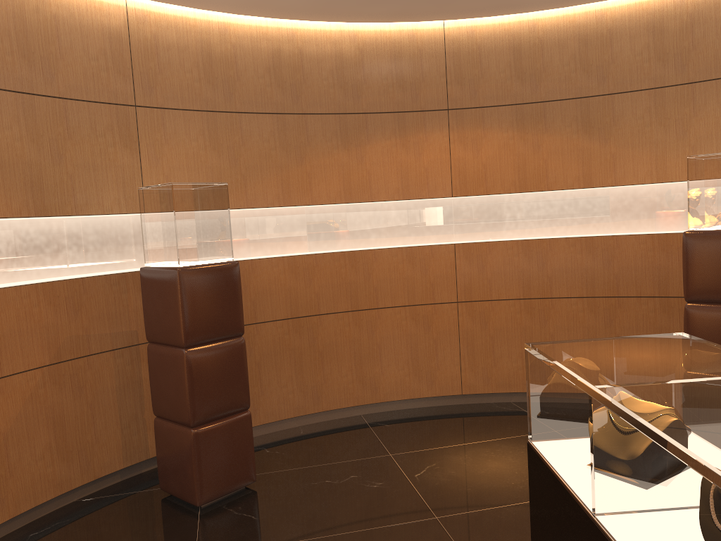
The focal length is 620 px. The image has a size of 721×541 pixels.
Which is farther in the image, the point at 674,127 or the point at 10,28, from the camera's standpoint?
the point at 674,127

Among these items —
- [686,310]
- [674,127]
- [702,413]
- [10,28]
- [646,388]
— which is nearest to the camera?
[702,413]

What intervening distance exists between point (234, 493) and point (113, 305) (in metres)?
1.50

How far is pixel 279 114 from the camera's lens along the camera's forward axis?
5023 mm

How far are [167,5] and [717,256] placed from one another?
416 centimetres

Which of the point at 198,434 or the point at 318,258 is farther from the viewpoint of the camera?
the point at 318,258

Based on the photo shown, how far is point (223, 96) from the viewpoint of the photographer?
4.79m

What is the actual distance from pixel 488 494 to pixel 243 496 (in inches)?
60.4

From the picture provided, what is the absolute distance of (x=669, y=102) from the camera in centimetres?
489

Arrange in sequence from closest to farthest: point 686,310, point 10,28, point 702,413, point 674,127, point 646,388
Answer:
point 702,413 → point 646,388 → point 10,28 → point 686,310 → point 674,127

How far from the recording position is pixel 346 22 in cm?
507

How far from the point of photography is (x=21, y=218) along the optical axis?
3.74 metres

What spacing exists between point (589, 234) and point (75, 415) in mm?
4150

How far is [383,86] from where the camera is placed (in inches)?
208

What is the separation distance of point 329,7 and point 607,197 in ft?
8.87

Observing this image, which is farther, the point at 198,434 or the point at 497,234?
the point at 497,234

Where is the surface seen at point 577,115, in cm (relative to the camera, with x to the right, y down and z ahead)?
(180, -128, 518)

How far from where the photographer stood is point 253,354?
501 centimetres

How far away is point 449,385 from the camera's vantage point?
5542 millimetres

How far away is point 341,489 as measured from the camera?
13.2 feet

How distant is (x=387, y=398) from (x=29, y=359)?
2.88 metres

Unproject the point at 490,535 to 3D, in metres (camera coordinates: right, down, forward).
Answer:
(0.69, 1.41, 3.33)

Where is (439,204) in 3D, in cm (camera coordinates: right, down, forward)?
(68, -57, 541)
